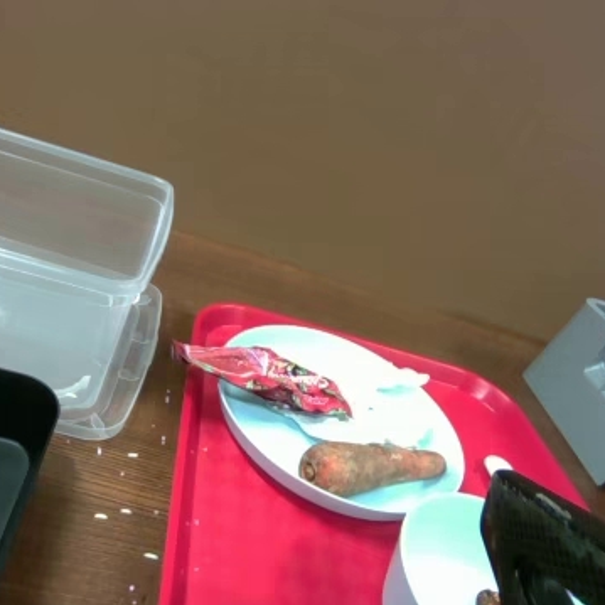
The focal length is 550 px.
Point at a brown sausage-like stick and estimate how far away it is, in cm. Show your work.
Position in the image: (346, 469)
Edges: (371, 489), (374, 446)
Size in the image = sqrt((374 - 371)^2 + (489 - 446)^2) = 43 px
Physical size ≈ 2.6 cm
Depth = focal length * physical size / size in the image = 550 * 2.6 / 43 = 33.3 cm
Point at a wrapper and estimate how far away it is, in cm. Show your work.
Position in the image: (305, 393)
Edges: (210, 347), (350, 414)
Size in the image = sqrt((350 - 210)^2 + (414 - 347)^2) = 155 px
Physical size ≈ 10.5 cm
Depth = focal length * physical size / size in the image = 550 * 10.5 / 155 = 37.3 cm
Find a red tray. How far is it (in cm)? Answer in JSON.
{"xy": [260, 548], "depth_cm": 29.1}
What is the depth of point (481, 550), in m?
0.306
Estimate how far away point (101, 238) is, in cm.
45.0
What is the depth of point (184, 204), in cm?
60.3
